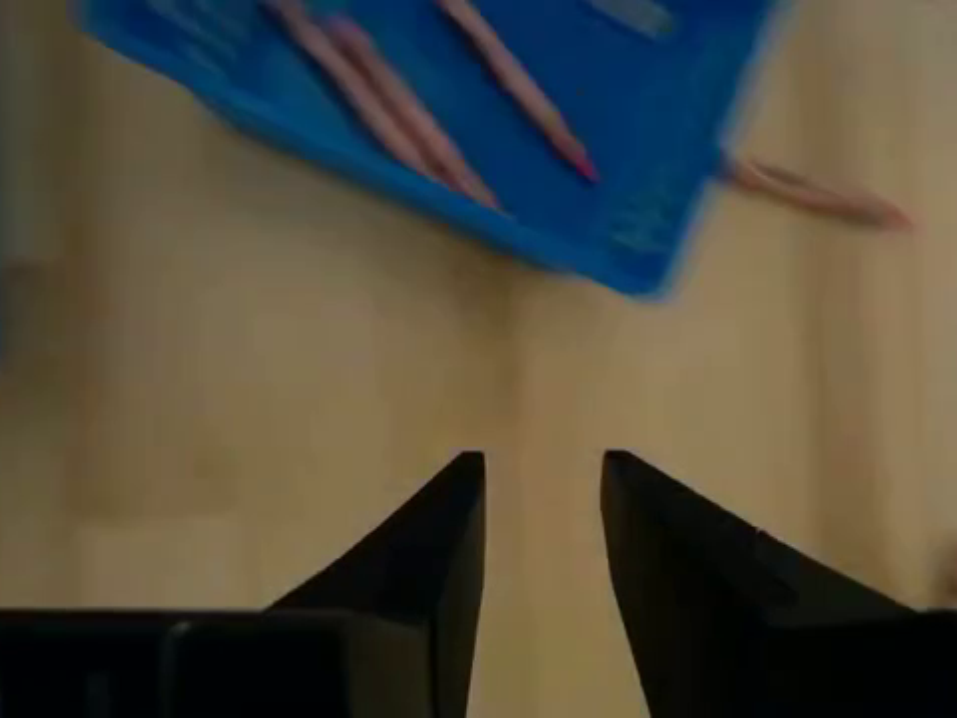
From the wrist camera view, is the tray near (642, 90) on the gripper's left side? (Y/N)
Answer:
N
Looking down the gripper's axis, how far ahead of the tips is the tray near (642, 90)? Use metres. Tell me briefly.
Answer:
Looks like 0.147 m.
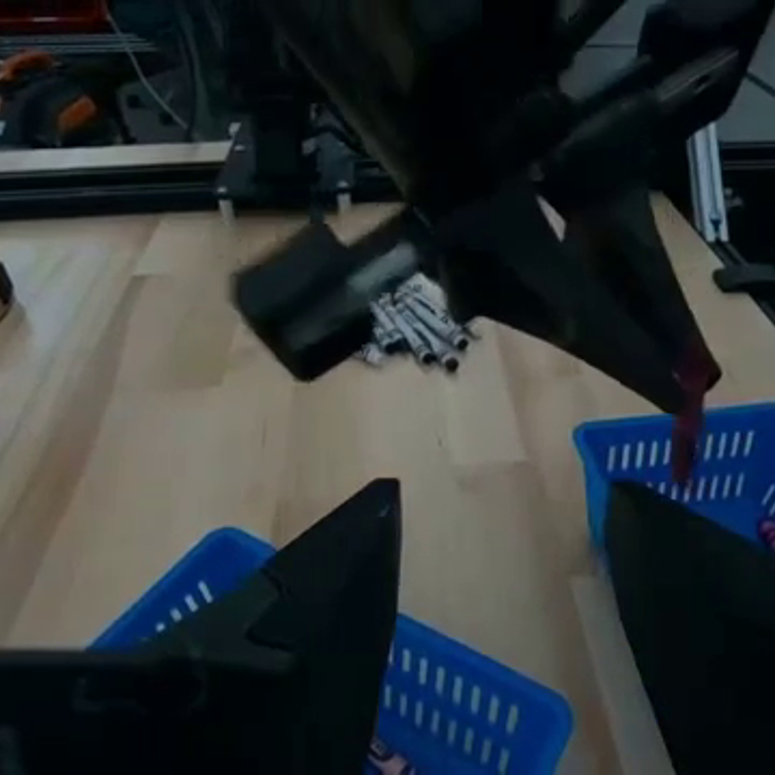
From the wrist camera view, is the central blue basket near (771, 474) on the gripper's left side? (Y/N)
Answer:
N
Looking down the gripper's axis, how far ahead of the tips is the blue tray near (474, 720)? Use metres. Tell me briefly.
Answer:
Looks like 0.091 m.
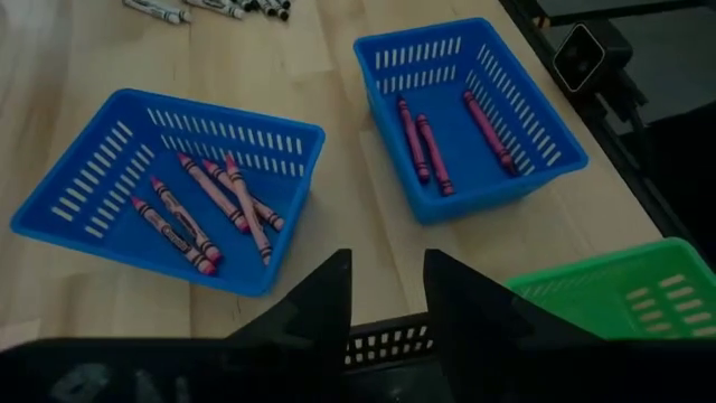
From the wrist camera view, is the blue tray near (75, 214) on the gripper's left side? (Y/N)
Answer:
Y
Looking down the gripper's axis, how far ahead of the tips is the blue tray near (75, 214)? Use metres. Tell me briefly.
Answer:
Looks like 0.116 m.
